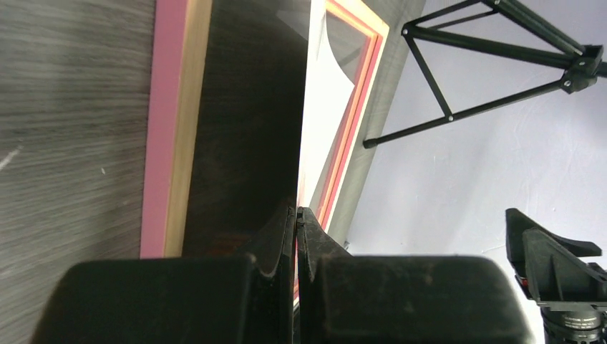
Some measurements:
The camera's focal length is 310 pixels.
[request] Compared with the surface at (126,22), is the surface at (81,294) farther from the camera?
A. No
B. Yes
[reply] A
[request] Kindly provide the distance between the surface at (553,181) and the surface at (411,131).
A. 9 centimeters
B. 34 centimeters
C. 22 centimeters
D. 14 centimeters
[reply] B
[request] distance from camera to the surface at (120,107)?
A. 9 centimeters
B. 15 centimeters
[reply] B
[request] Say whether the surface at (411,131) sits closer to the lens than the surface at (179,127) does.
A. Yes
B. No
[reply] B
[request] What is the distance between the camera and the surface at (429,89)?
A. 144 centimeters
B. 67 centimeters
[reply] B
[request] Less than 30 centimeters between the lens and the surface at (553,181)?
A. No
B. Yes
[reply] A
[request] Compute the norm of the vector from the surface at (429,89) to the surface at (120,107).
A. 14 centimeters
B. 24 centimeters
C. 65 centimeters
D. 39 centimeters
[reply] C
